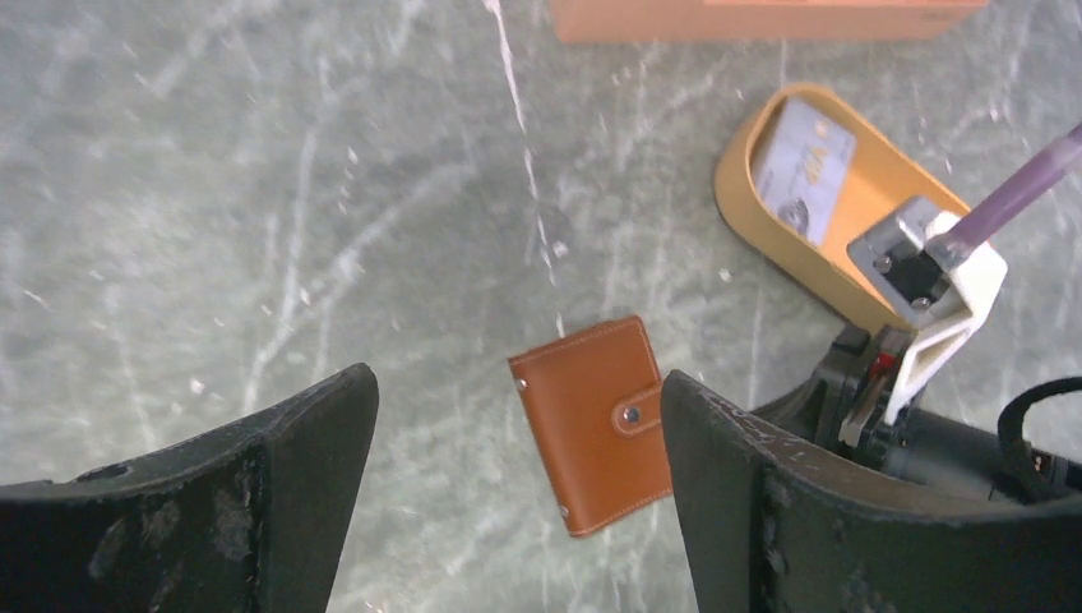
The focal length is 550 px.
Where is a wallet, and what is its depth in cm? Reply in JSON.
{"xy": [587, 379], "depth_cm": 30.9}
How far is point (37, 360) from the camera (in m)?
0.256
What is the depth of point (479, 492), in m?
0.299
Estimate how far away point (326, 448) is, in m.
0.113
